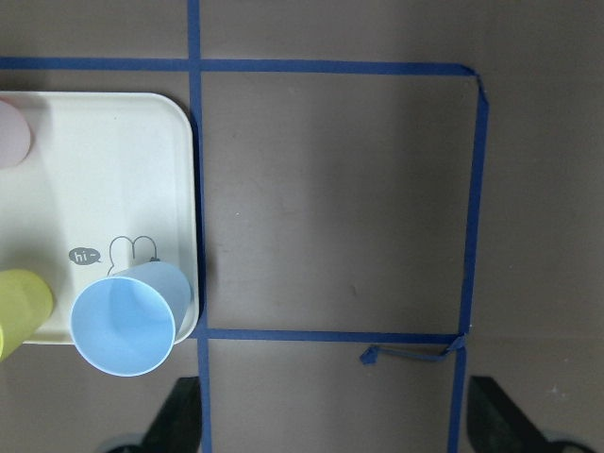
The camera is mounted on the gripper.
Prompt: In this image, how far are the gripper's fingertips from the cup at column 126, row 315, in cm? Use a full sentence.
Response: From the end effector fingertips to the cup at column 126, row 315 it is 27.3 cm.

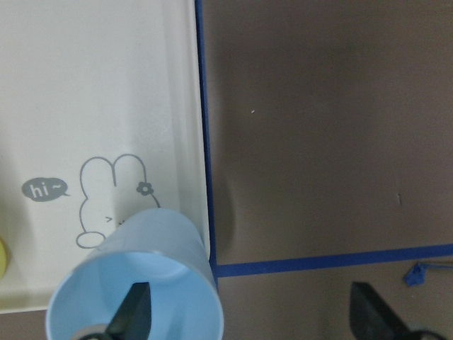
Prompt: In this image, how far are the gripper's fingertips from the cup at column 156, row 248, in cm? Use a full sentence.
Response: From the end effector fingertips to the cup at column 156, row 248 it is 5.1 cm.

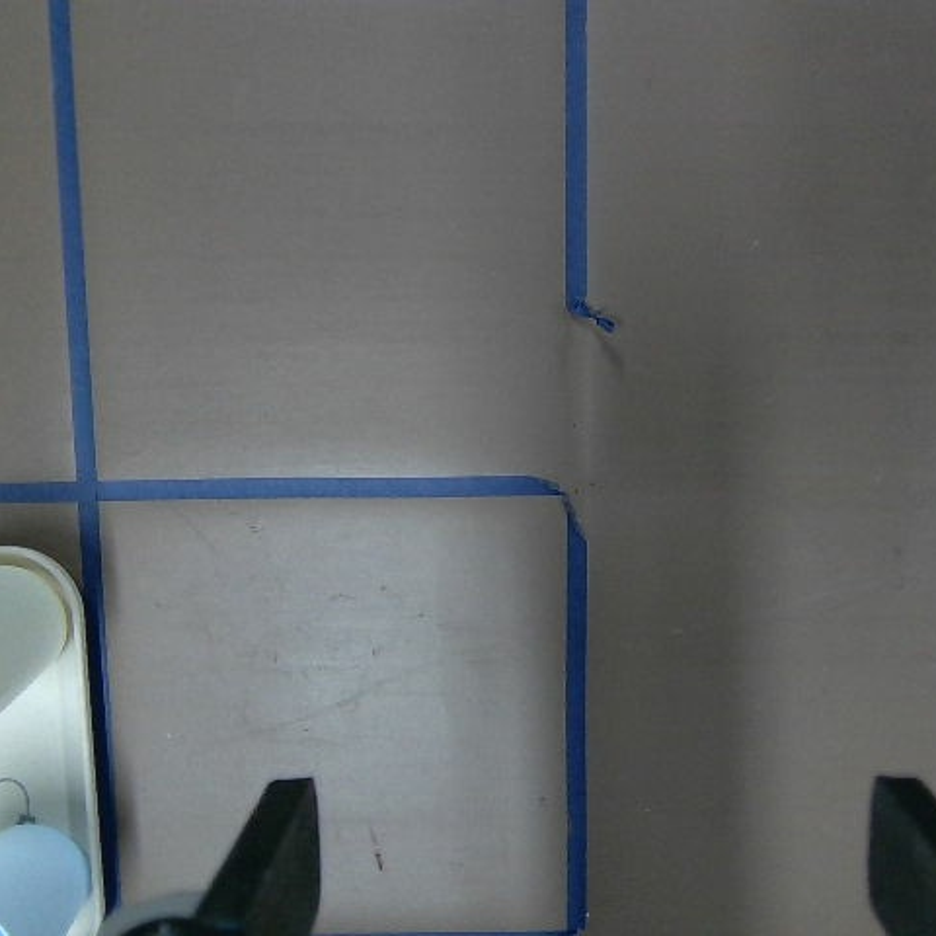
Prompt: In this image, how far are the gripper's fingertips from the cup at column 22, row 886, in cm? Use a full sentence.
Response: From the end effector fingertips to the cup at column 22, row 886 it is 37.4 cm.

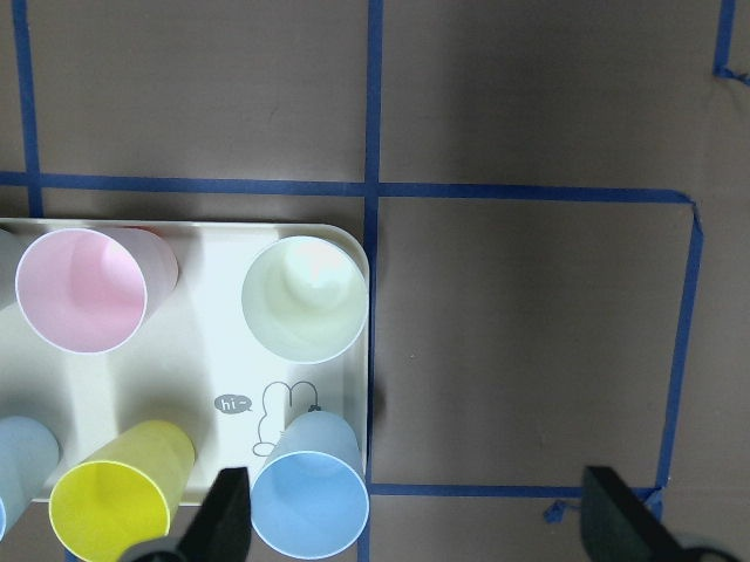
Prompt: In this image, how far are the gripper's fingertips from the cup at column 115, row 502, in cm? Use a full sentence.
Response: From the end effector fingertips to the cup at column 115, row 502 it is 32.4 cm.

